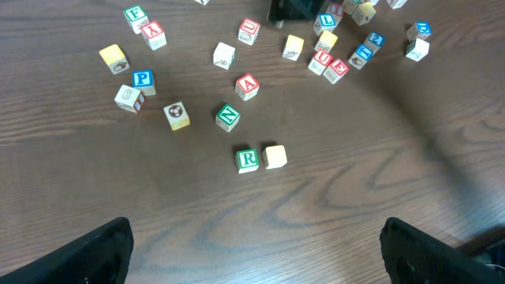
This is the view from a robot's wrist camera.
[request] In the picture, if the blue-numbered wooden cube near (143, 78) slid a little to the left, would the sideways gap between the blue-numbered wooden cube near (143, 78) and the pale yellow-faced cube near (274, 153) widen? Return JSON.
[reply] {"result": "yes"}
[request] Splitting the picture with one vertical line so the pale yellow-faced cube near (274, 153) and the blue-numbered wooden cube near (143, 78) land on different sides, which side gets the pale yellow-faced cube near (274, 153): left or right? Return JSON.
[reply] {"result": "right"}
